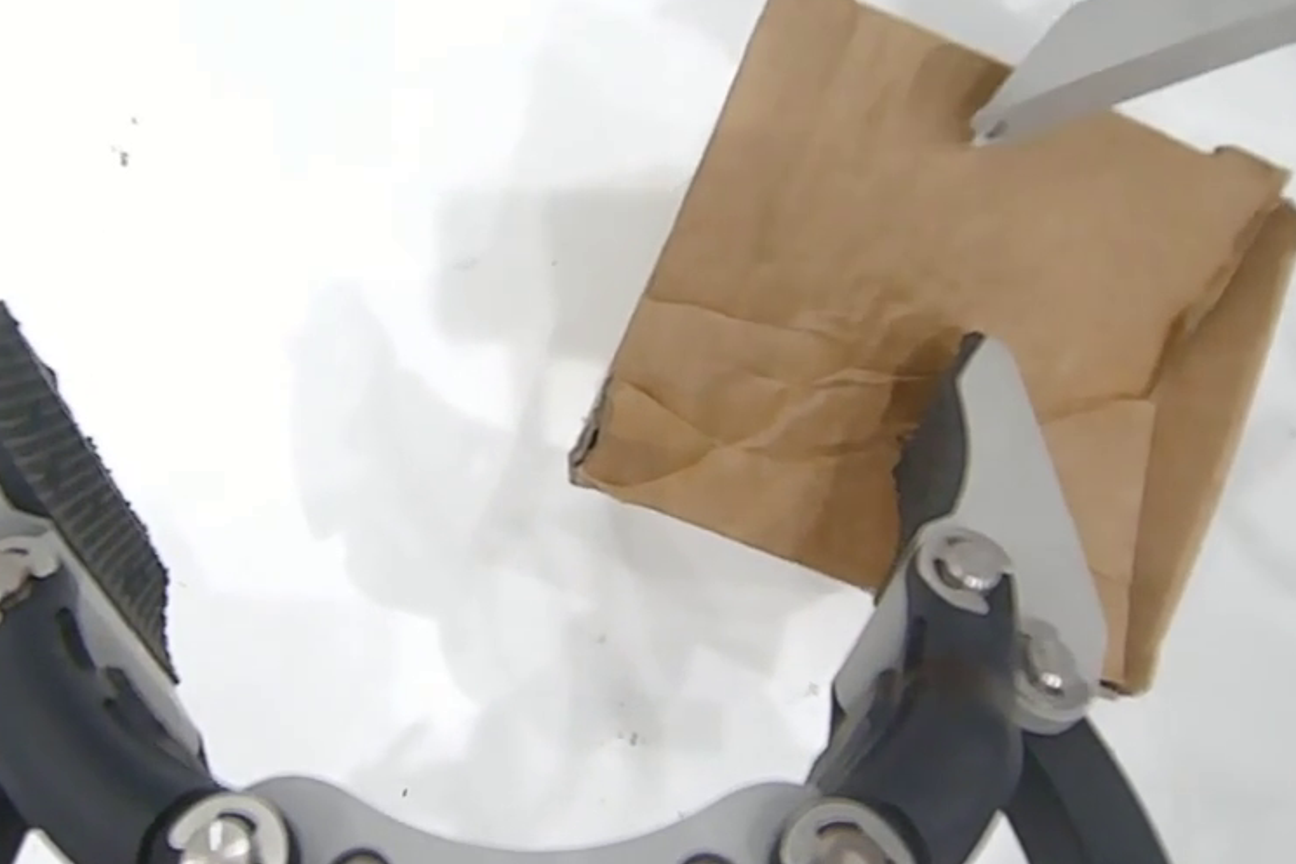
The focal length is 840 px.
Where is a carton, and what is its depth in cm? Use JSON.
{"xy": [908, 247], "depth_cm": 12.0}
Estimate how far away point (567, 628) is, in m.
0.192
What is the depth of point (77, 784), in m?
0.062
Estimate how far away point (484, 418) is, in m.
0.200
